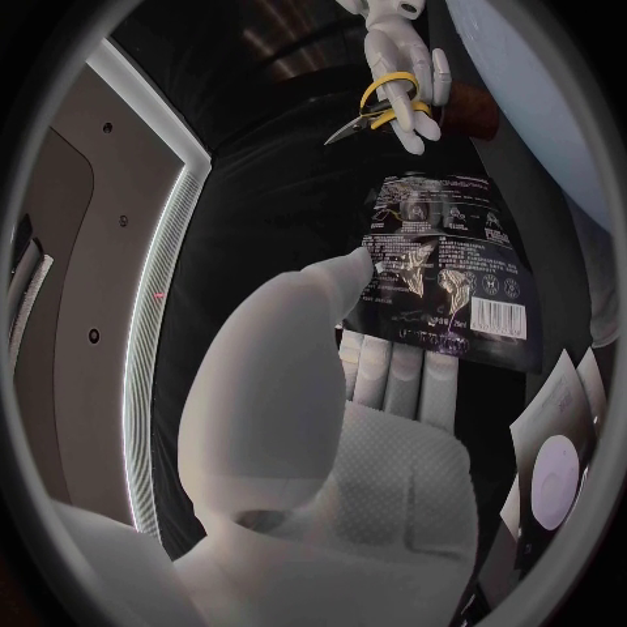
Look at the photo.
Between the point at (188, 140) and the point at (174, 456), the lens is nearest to the point at (174, 456).
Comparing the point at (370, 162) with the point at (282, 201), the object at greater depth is the point at (282, 201).
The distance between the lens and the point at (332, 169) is 71.7 centimeters.
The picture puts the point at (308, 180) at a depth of 75.0 centimeters.
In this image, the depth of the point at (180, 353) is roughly 80.0 centimeters.
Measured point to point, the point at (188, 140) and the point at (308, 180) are 109.7 centimeters apart.
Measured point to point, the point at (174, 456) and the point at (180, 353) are 48.0 centimeters apart.
